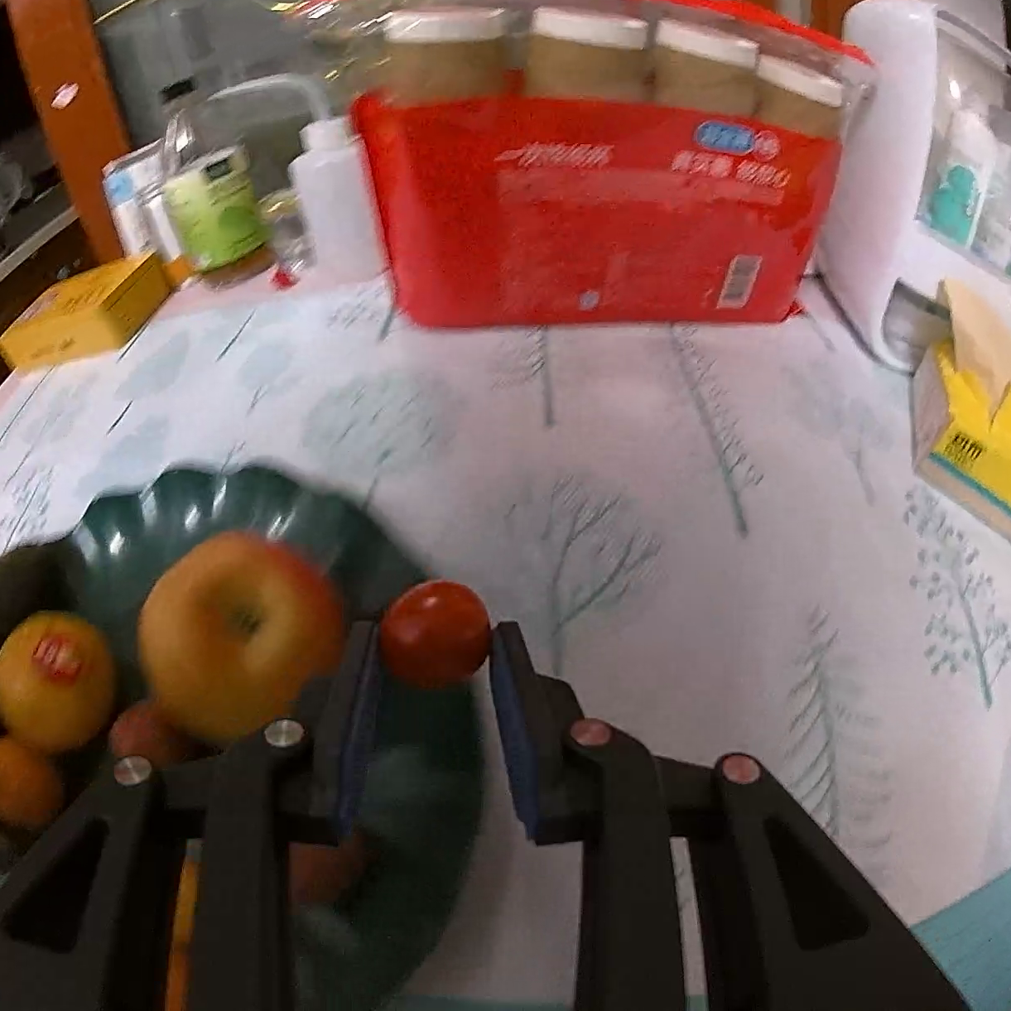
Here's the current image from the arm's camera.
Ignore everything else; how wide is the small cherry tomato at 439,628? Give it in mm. About 26 mm.
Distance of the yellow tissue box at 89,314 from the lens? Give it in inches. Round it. About 13 in.
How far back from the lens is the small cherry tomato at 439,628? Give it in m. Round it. About 0.11 m.
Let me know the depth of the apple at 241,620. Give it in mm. About 132 mm.
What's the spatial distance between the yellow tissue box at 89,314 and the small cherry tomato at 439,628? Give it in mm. About 409 mm.
